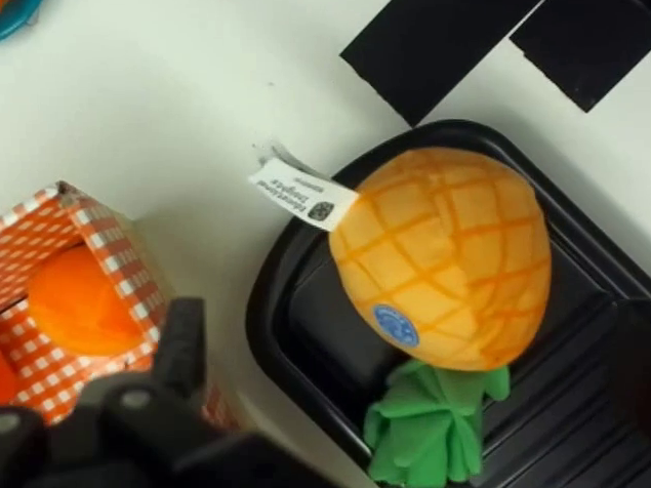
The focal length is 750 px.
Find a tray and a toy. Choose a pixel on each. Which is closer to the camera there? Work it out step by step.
Tray: at (591, 437), depth ≈ 36.0 cm
Toy: at (441, 234), depth ≈ 26.9 cm
Depths: 26.9 < 36.0
Answer: toy
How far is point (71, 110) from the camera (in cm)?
38.6
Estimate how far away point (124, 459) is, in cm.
11.0
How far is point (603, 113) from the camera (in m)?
0.343
